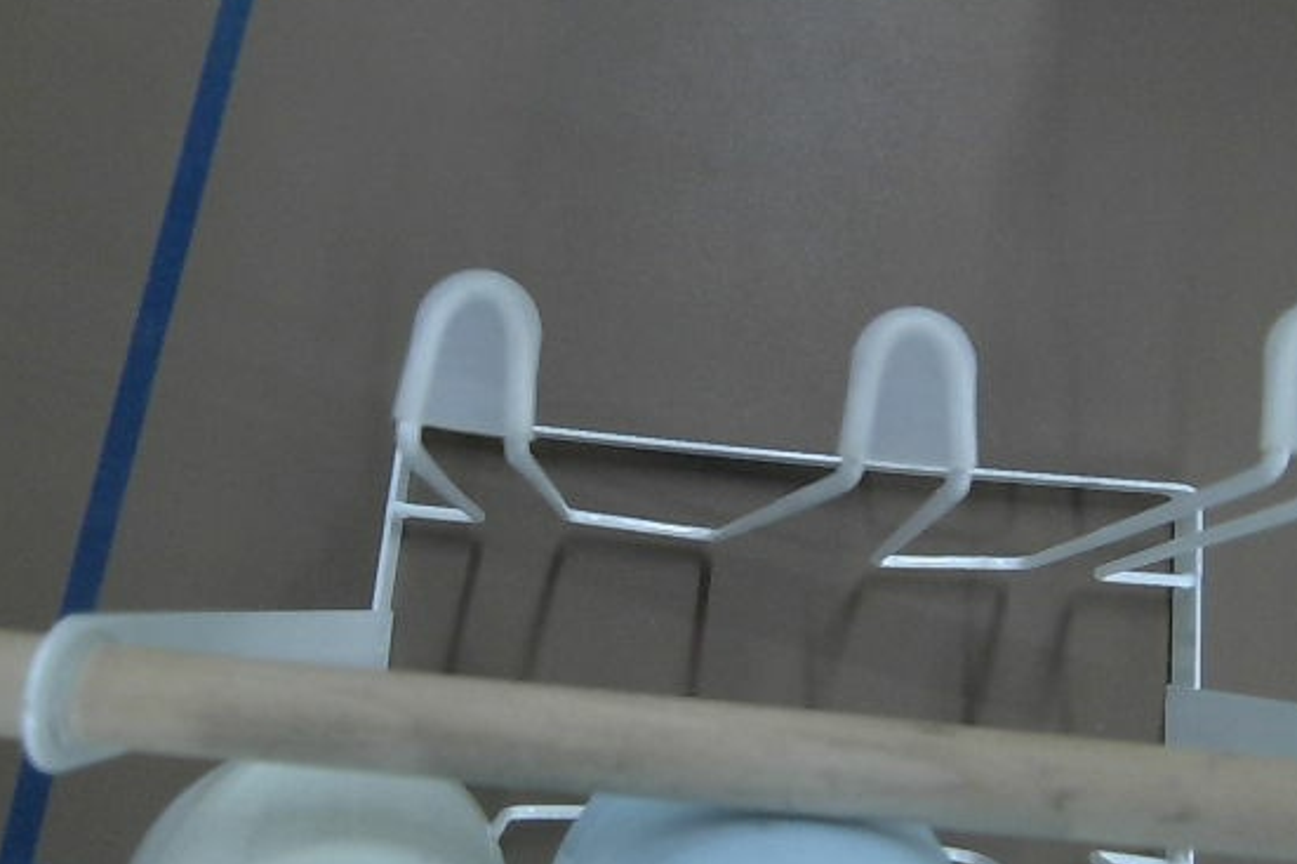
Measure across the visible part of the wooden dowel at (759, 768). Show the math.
True size ≈ 1.3 cm
Opposite edges: (756, 807), (766, 706)
Size in pixels = √((766 - 756)² + (807 - 706)²) = 101 px
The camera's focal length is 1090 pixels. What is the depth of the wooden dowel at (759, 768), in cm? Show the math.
Depth = focal length × true size / size in pixels = 1090 × 1.3 / 101 = 14.0 cm
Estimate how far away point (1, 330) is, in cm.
32.1
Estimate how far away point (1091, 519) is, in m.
0.318
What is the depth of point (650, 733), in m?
0.139
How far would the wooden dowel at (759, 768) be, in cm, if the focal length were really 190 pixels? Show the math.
Depth = focal length × true size / size in pixels = 190 × 1.3 / 101 = 2.4 cm
